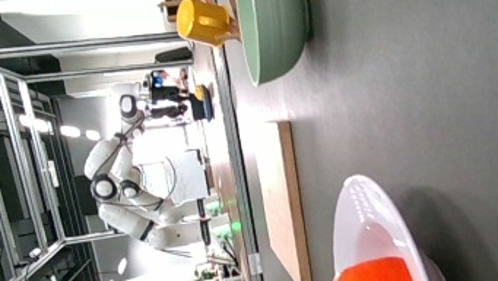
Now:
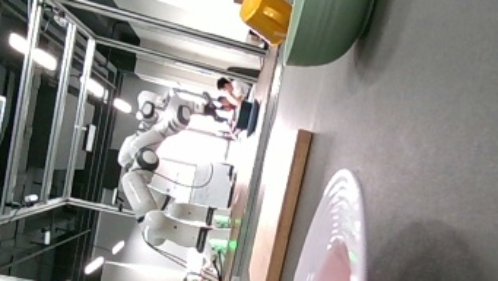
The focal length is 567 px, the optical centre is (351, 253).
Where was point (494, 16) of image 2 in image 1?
[415, 48]
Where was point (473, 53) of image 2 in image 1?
[409, 72]
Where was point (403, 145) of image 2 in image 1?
[380, 134]
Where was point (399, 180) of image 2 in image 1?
[387, 161]
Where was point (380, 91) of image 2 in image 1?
[344, 90]
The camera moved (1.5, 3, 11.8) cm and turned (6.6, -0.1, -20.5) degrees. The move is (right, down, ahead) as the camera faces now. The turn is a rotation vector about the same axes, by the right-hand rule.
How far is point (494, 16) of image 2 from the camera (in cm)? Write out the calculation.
In image 1: (415, 48)
Lens distortion: small
With the camera's turn undone = (415, 48) rotated by (-6.6, 0.1, 20.5) degrees = (468, 152)
Parallax in y = 152 - 16 = 136 px
Pixels from centre = 152 - 253 = -101 px
Depth = (focal length × move down - pixels from centre × move ahead) / parallax = (567 × 3 - (-101) × 11.8) / 136 = (1701 - (-1191.8)) / 136 = 2892.8 / 136 = 21.3 cm
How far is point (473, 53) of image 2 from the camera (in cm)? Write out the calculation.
In image 1: (409, 72)
Lens distortion: small
With the camera's turn undone = (409, 72) rotated by (-6.6, 0.1, 20.5) degrees = (455, 171)
Parallax in y = 171 - 53 = 118 px
Pixels from centre = 171 - 253 = -82 px
Depth = (focal length × move down - pixels from centre × move ahead) / parallax = (567 × 3 - (-82) × 11.8) / 118 = (1701 - (-967.6)) / 118 = 2668.6 / 118 = 22.6 cm
